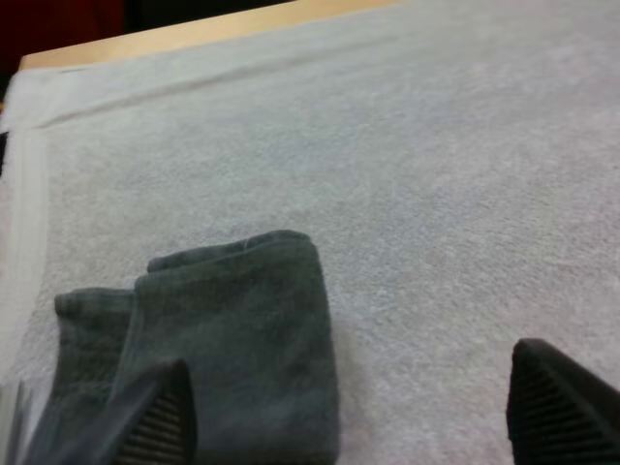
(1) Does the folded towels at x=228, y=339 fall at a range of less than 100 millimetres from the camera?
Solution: No.
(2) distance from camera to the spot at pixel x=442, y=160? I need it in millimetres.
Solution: 395 millimetres.
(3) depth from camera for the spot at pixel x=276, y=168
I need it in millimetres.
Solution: 402 millimetres.
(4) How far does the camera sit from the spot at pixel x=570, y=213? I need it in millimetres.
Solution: 352 millimetres.
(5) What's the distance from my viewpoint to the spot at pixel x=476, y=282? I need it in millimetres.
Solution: 327 millimetres.
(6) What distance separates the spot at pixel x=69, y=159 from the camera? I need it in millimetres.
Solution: 420 millimetres.
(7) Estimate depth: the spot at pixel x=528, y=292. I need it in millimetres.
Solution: 320 millimetres.
